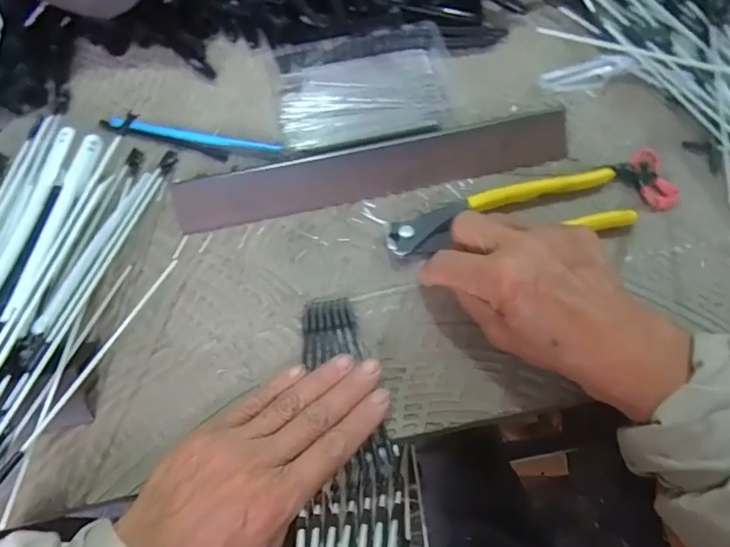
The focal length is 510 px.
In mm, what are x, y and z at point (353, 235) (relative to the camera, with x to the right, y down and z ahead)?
(-8, -26, 352)

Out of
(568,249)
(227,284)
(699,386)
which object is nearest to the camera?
(699,386)

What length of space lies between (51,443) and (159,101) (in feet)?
0.90

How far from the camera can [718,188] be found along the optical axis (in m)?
0.36

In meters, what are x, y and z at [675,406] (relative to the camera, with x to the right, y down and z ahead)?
(0.140, 0.060, 0.229)

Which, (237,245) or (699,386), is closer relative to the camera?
(699,386)

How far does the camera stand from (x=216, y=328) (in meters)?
0.32

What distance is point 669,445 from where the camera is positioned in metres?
0.24

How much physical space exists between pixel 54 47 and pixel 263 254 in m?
0.30

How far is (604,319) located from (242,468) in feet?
0.63

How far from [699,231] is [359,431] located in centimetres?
26.6

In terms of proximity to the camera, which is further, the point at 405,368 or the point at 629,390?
the point at 405,368

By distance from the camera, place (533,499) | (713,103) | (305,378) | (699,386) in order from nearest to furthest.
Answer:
(699,386) < (305,378) < (713,103) < (533,499)

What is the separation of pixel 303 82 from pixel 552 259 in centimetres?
26.2

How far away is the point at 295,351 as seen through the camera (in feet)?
1.02

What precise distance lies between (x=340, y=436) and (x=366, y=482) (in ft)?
0.10

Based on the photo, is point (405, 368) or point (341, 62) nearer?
point (405, 368)

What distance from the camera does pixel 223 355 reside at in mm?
313

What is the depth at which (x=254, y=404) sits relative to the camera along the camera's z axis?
0.28 meters

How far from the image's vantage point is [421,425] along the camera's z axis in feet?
0.95

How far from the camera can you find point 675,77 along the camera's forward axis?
39.0 centimetres

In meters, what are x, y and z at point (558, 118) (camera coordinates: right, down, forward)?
(0.139, -0.112, 0.366)

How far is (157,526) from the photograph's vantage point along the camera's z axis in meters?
0.24
